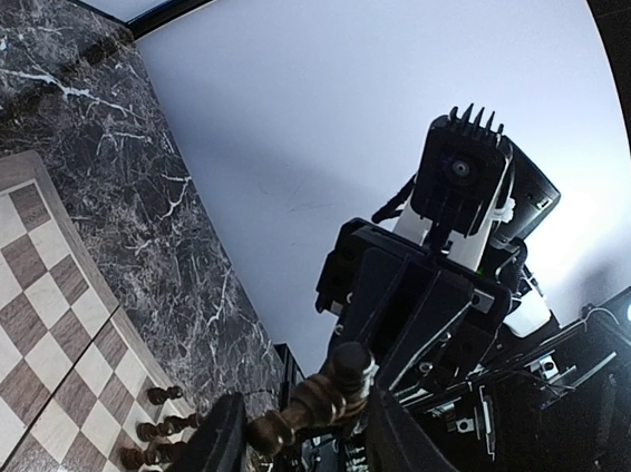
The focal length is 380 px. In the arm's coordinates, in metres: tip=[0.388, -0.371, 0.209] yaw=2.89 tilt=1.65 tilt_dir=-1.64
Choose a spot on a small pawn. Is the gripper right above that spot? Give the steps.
Small pawn: at (157, 394)
Where the gripper would land: (307, 409)
Error right in the image ≈ 0.074 m (as if seen from straight overhead; perspective puts the point's pixel left of the landing spot)
Error up in the image ≈ 0.150 m
Image right, in the arm's axes = (cos(yaw), sin(yaw)) = (cos(2.89), sin(2.89)) = (-0.969, 0.249)
Image up, in the arm's axes = (-sin(yaw), cos(yaw)) = (-0.249, -0.969)
Move = error right * image right + error up * image up = 0.074 * (-0.969, 0.249) + 0.150 * (-0.249, -0.969) = (-0.109, -0.127) m
New position = tip + move = (0.388, -0.371) + (-0.109, -0.127) = (0.279, -0.498) m
Distance to move = sqrt((-0.109)^2 + (-0.127)^2) = 0.167 m
Lined up (within 0.02 m)? 0.167 >= 0.02, so no
